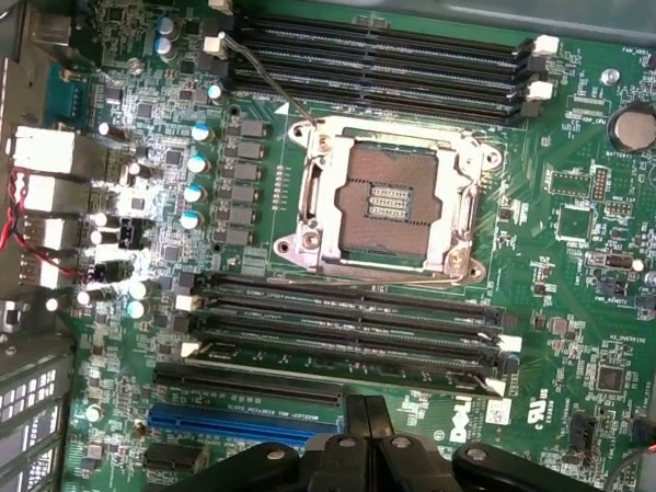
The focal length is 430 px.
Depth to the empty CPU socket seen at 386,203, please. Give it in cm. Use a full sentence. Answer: Relative to the camera, the empty CPU socket seen at 386,203 sits at a depth of 20.9 centimeters.
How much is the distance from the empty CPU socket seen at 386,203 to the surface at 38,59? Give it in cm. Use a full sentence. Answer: Between the empty CPU socket seen at 386,203 and the surface at 38,59, the distance is 16.8 centimeters.
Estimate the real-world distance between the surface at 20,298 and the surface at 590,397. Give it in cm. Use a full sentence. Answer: The distance separating the surface at 20,298 and the surface at 590,397 is roughly 27.5 centimeters.
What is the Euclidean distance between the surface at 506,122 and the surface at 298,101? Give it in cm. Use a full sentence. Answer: The distance of the surface at 506,122 from the surface at 298,101 is about 10.0 centimeters.
